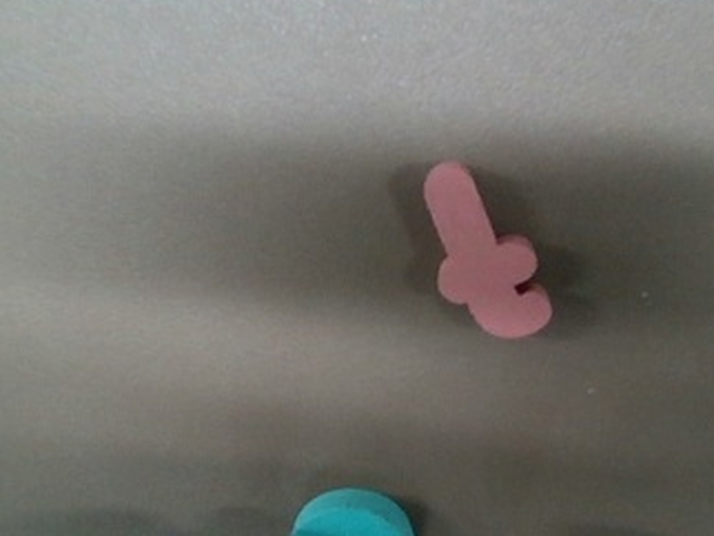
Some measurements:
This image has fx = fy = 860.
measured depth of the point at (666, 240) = 15 cm
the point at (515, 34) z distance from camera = 15 cm
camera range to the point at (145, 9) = 15 cm
